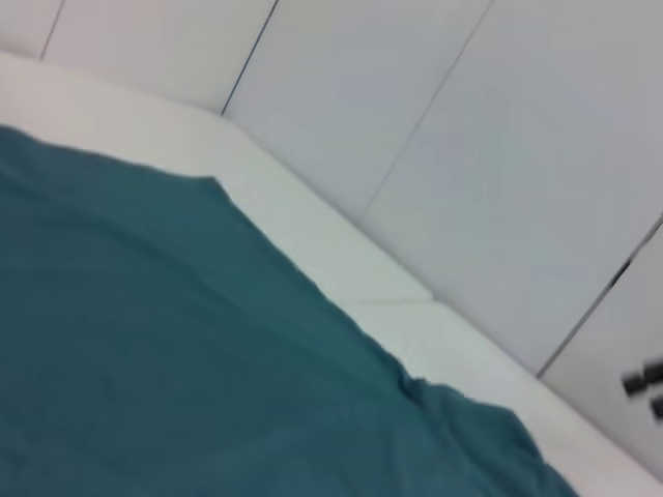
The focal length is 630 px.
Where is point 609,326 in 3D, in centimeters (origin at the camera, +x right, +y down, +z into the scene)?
(37.0, 9.7, 82.8)

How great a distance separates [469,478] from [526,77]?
0.591 m

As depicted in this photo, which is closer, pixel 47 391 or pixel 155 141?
pixel 47 391

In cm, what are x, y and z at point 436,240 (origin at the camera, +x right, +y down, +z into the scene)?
(17.4, -1.9, 98.3)

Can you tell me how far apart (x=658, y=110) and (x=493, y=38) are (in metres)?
0.251

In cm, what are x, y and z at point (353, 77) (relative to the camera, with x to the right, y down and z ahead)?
(4.9, -29.8, 107.1)

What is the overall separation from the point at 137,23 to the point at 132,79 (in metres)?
0.096

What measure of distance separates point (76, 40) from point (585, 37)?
72.5 centimetres

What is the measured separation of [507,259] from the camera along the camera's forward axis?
35.94 inches

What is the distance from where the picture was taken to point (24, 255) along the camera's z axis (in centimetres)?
48.8

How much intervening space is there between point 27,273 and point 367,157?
68.4 cm

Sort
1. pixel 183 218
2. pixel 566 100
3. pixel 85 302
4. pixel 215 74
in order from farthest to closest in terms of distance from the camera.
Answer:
pixel 215 74
pixel 566 100
pixel 183 218
pixel 85 302

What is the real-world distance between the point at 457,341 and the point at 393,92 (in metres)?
0.428

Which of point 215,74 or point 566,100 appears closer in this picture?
point 566,100

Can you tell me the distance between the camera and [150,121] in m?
0.966

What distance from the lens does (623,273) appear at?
820mm

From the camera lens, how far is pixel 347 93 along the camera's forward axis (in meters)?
1.082

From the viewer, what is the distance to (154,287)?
21.53 inches

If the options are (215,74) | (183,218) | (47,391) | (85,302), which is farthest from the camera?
(215,74)

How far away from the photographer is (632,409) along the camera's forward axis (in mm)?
810

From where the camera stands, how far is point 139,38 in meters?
1.019

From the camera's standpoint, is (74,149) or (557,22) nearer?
(74,149)

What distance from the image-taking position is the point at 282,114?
116.8cm
